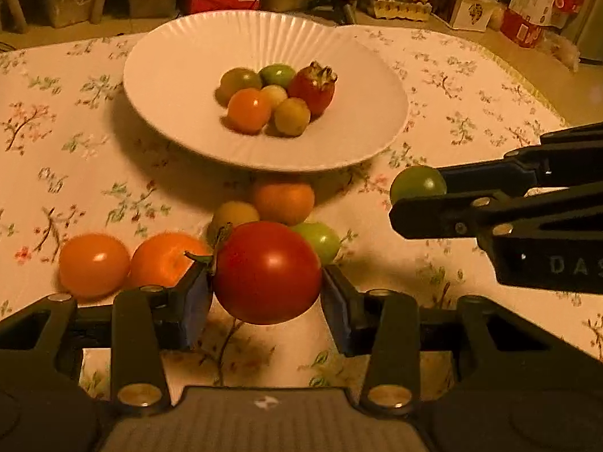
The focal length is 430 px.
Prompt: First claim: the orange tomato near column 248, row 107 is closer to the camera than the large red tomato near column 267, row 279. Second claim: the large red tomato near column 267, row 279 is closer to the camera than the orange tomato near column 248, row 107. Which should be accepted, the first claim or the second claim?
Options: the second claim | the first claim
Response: the second claim

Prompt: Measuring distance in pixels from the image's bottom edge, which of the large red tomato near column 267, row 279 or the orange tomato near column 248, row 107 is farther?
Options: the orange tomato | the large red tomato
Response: the orange tomato

